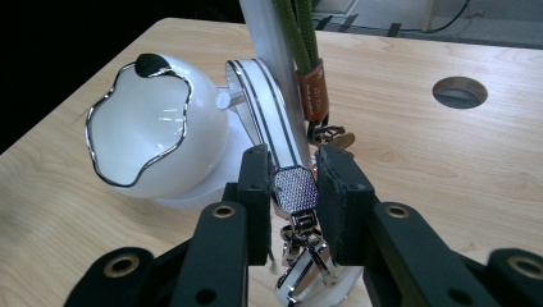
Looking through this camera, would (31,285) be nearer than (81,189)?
Yes

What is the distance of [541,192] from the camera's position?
0.216 metres

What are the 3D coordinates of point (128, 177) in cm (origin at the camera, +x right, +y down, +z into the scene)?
(-13.4, 2.3, 26.1)

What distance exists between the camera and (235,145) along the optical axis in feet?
0.985

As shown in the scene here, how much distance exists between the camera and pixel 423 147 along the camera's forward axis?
0.860 feet

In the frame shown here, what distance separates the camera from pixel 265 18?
112 mm

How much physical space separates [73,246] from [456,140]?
1.302 ft

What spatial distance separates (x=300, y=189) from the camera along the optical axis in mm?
101

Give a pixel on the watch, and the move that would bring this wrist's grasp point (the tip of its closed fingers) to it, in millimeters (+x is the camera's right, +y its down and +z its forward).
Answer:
(295, 191), offset (0, 7, -12)

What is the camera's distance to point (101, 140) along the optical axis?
0.897 feet

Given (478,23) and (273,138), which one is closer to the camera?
(273,138)

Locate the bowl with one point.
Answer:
(150, 134)

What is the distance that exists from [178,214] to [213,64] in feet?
0.797

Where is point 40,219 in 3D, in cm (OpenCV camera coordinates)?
(-26.9, 7.7, 32.2)

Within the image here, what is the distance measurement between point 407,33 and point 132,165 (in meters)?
1.460

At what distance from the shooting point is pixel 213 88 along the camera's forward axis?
25.0 centimetres

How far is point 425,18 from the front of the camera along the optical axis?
1348 millimetres

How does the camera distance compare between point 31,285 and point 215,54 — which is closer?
point 31,285

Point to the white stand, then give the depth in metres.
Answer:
[273, 70], 0.142 metres

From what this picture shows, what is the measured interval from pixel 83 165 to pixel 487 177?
44.5cm
